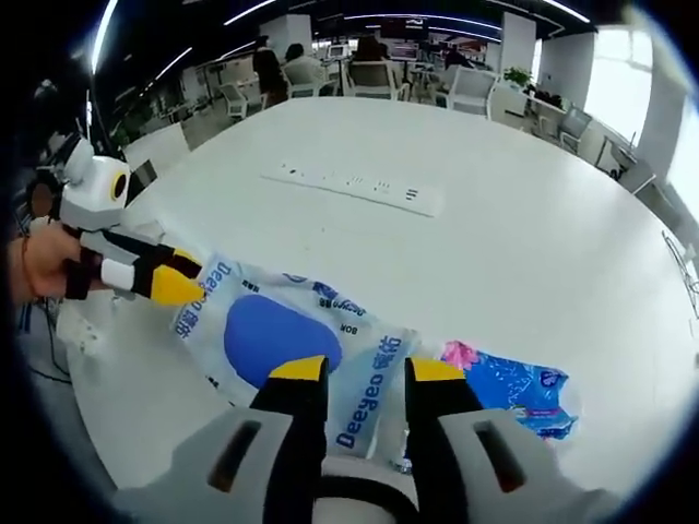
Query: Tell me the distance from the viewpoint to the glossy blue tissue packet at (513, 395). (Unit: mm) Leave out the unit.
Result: 125
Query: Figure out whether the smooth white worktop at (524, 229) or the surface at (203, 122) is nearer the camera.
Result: smooth white worktop at (524, 229)
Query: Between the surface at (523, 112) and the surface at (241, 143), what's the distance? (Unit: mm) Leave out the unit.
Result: 5483
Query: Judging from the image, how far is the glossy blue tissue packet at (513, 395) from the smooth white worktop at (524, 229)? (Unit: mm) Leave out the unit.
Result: 218
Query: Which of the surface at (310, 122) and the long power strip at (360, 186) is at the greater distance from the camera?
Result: surface at (310, 122)
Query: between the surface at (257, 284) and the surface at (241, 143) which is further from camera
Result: surface at (241, 143)
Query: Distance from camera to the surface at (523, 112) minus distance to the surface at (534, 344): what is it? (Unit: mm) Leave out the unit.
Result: 3184
